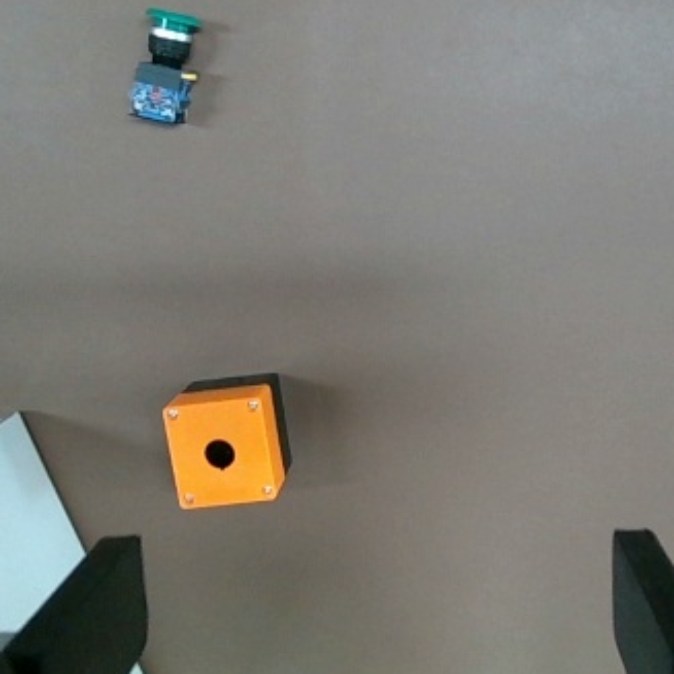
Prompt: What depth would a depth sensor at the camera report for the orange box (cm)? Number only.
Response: 56.8

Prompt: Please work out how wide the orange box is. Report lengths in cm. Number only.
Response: 8.3

